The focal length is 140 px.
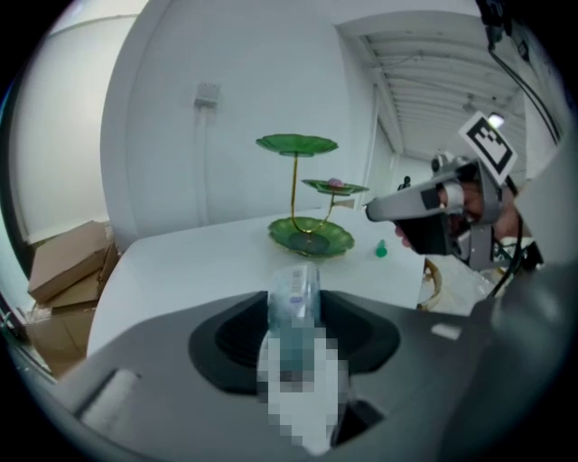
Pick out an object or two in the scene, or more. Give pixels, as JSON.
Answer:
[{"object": "small clear packet", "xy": [294, 303]}]

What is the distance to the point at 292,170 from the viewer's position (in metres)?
0.783

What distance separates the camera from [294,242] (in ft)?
1.286

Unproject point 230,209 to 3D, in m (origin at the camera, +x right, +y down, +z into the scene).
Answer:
(-0.271, -0.076, 0.602)

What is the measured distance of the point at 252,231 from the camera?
1.551 feet

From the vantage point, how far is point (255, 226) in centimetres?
51.9

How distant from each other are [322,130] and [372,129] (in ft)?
4.468

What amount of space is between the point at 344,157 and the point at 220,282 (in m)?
1.395

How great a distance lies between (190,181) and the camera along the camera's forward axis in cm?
44.1

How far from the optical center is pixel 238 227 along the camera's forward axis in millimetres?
487

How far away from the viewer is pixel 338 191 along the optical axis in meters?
0.325

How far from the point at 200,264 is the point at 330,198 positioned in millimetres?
1168

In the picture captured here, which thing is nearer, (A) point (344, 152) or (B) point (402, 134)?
(A) point (344, 152)

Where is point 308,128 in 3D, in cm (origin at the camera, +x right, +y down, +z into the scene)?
(12.2, -61.7, 74.8)

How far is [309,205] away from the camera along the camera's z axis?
101.3 cm

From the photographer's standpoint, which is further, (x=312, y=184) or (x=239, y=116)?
(x=239, y=116)

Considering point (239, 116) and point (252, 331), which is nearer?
point (252, 331)

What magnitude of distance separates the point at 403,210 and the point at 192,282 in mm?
363
